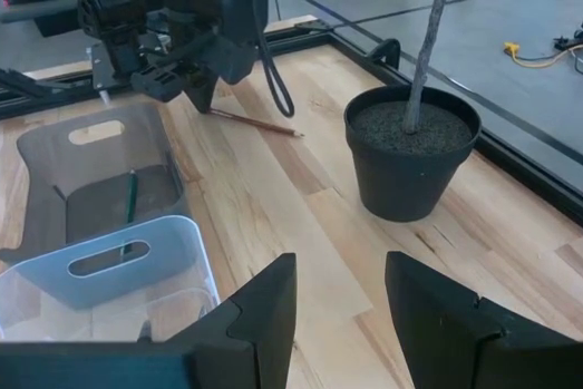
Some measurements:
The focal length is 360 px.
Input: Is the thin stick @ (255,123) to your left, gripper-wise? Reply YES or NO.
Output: YES.
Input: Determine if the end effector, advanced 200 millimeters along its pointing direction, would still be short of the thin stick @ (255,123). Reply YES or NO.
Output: YES.
